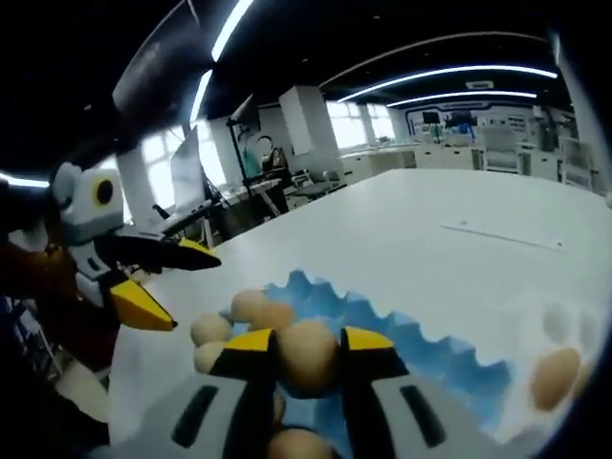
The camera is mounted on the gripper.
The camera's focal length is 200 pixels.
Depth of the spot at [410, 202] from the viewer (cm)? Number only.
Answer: 44.2
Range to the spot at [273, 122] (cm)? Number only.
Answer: 440.1
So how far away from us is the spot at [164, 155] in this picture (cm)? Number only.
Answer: 325.6
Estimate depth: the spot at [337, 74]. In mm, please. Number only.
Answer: 3254
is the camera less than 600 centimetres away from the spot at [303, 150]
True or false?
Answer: True
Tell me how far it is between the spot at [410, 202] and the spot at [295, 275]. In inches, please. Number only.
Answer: 14.3
